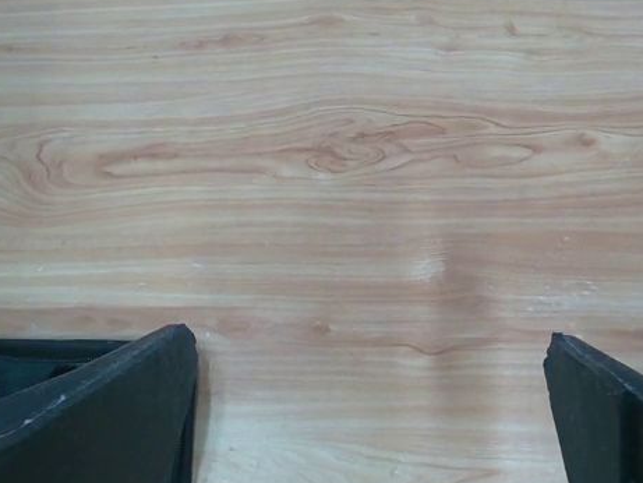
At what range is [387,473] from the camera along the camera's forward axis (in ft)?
0.98

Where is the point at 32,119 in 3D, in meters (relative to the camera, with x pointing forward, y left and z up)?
(0.398, 0.178, 0.075)

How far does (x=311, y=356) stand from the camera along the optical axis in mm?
324

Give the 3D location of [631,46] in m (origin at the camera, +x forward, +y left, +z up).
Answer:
(0.338, -0.183, 0.115)

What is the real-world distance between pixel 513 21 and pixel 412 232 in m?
0.15

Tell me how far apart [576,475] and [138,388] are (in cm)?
9.0

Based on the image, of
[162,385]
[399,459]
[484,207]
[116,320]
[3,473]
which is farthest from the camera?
[116,320]

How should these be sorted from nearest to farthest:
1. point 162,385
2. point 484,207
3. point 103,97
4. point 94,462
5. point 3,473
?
point 3,473 < point 94,462 < point 162,385 < point 484,207 < point 103,97

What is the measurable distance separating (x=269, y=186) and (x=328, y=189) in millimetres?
35

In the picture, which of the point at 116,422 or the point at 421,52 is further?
the point at 421,52

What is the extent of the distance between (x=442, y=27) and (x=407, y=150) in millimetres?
83

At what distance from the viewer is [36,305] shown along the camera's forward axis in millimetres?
362

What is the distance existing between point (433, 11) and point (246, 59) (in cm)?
11.9

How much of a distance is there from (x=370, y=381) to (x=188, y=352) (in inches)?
7.11

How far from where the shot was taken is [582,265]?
309mm

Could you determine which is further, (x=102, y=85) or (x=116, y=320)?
(x=102, y=85)

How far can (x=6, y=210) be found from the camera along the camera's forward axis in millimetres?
383

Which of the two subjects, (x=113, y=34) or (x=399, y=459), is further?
(x=113, y=34)

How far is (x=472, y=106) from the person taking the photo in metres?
0.35

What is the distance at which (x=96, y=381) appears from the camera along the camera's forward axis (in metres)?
0.11

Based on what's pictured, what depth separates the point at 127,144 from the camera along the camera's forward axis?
1.248ft

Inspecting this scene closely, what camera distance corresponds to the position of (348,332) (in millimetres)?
324

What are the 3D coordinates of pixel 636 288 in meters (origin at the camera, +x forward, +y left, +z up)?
(0.300, -0.168, -0.025)
